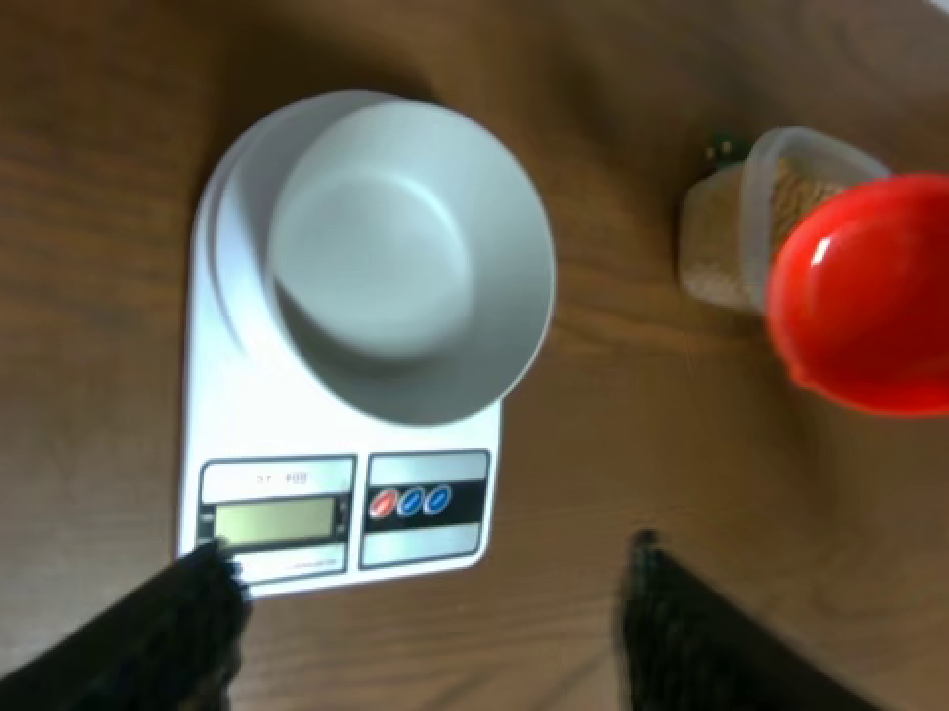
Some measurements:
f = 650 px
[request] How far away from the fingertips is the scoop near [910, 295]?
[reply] About 0.170 metres straight-line.
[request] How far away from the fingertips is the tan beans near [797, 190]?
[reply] About 0.411 metres straight-line.
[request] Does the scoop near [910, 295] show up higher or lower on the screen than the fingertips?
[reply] The scoop near [910, 295] is higher in the frame.
